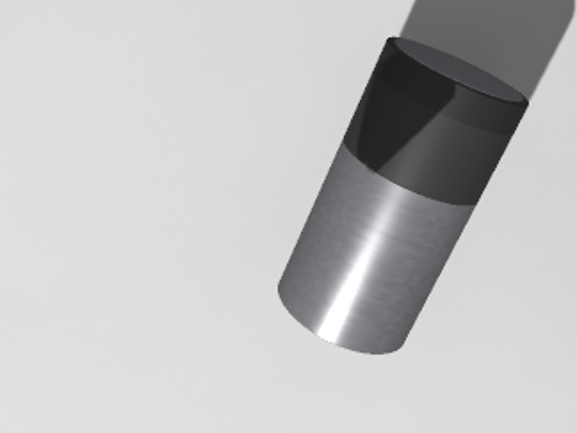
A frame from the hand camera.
Q1. So which is further, the spot at pixel (x=212, y=355) or the battery at (x=398, y=196)?
a. the spot at pixel (x=212, y=355)
b. the battery at (x=398, y=196)
A1. a

Q2. Quick one: the spot at pixel (x=476, y=291) or the spot at pixel (x=463, y=202), which is farther out from the camera?
a. the spot at pixel (x=463, y=202)
b. the spot at pixel (x=476, y=291)
A2. b

Q3. Depth to the spot at pixel (x=273, y=339), please.
a. 296 millimeters
b. 173 millimeters
A3. b

Q4. Can you tell how far the spot at pixel (x=495, y=200) is from the camera?
a. 50 millimeters
b. 157 millimeters
c. 88 millimeters
A4. b

Q5. Please report the distance between the lens and the spot at pixel (x=323, y=166).
a. 274 millimeters
b. 158 millimeters
c. 823 millimeters
d. 475 millimeters
A5. b

